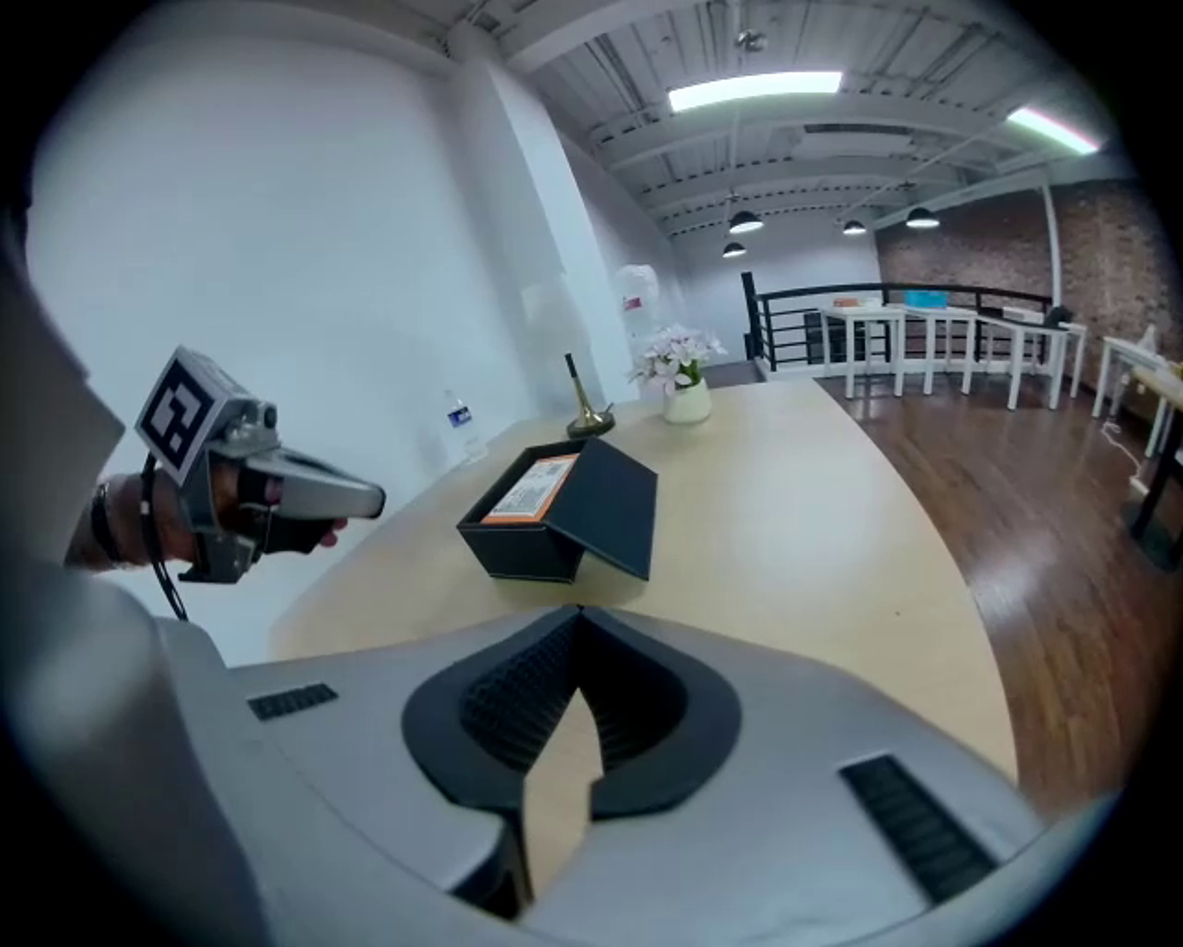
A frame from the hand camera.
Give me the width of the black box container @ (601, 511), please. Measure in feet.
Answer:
0.8
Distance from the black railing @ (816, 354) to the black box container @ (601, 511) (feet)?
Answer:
13.9
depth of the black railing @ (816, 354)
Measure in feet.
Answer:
9.6
